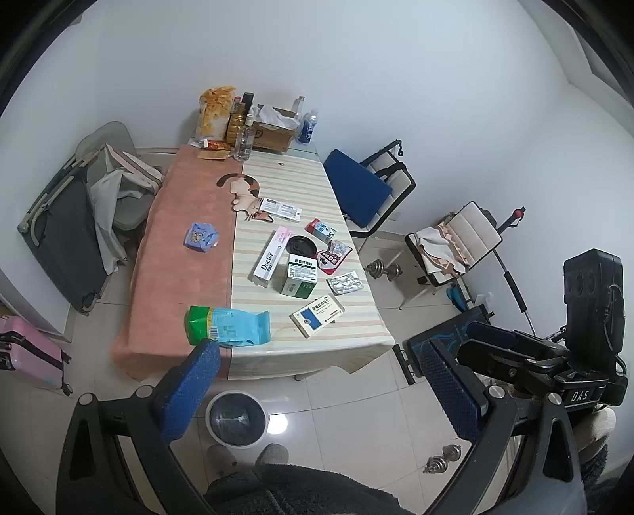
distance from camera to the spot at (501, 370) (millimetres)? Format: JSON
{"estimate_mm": 103}
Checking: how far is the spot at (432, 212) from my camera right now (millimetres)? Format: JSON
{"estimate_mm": 1975}
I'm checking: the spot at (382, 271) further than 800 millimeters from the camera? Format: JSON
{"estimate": true}
